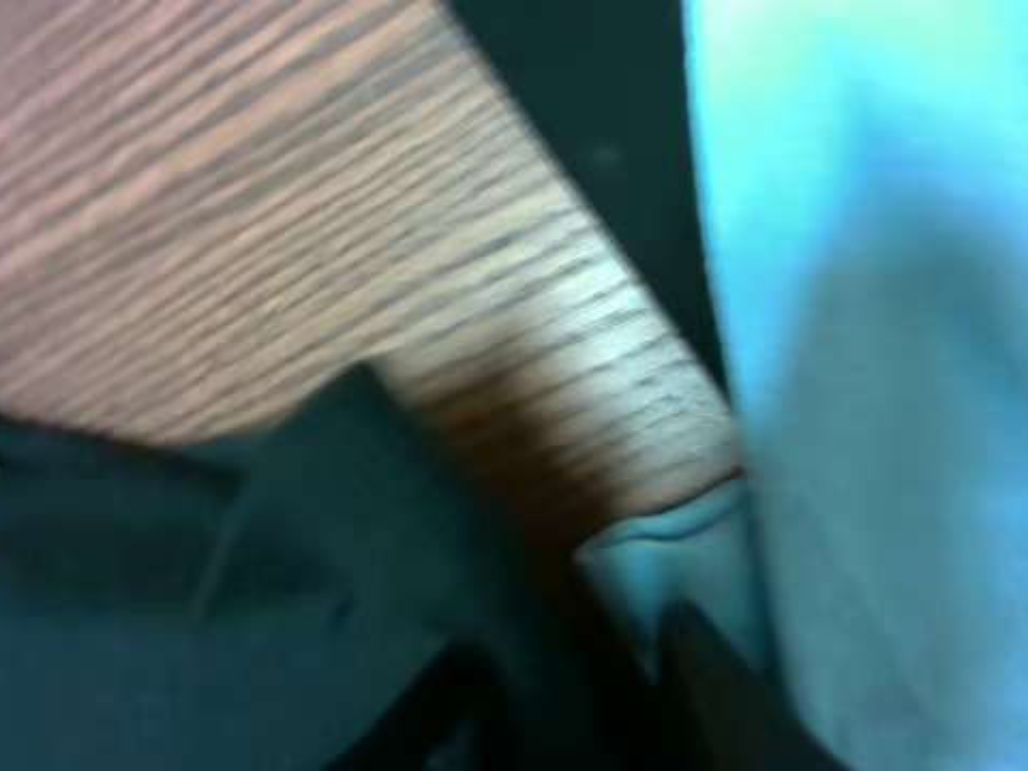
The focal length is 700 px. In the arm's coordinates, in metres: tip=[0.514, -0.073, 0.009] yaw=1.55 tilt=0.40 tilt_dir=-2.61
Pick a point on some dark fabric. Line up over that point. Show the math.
Dark fabric: pixel (187, 611)
Going straight down, the gripper lands at: (596, 615)
Gap right in the picture ≈ -0.071 m
Gap up in the picture ≈ -0.006 m
Picture right, in the arm's axes = (cos(yaw), sin(yaw)) = (cos(1.55), sin(1.55)) = (0.021, 1.000)
Picture up, in the arm's axes = (-sin(yaw), cos(yaw)) = (-1.000, 0.021)
Move = gap right × picture right + gap up × picture up = -0.071 × (0.021, 1.000) + (-0.006) × (-1.000, 0.021) = (0.005, -0.071) m
Goal = tip + move = (0.514, -0.073) + (0.005, -0.071) = (0.519, -0.144) m
Length of the move = √(0.005² + (-0.071)²) = 0.071 m
Already lined up (within 0.02 m)? 0.071 ≥ 0.02, so no
